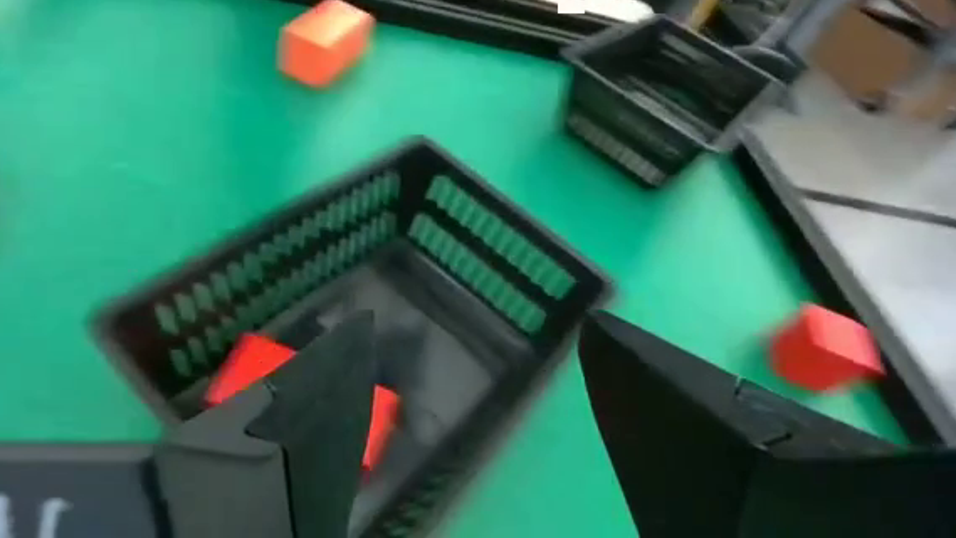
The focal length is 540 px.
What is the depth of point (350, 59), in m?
0.365
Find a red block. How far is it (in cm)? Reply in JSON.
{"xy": [824, 353], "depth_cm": 26.5}
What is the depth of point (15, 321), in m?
0.199
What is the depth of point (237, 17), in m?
0.371
